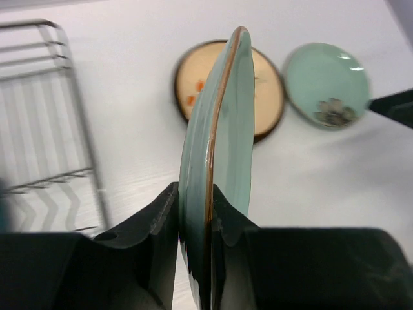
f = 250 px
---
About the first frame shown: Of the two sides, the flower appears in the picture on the right.
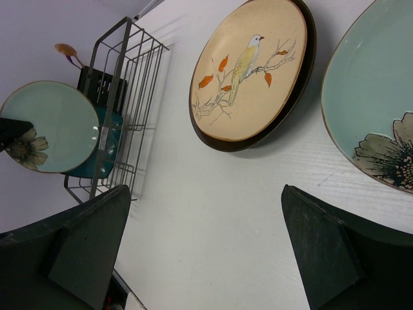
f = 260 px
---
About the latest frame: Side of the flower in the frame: left.
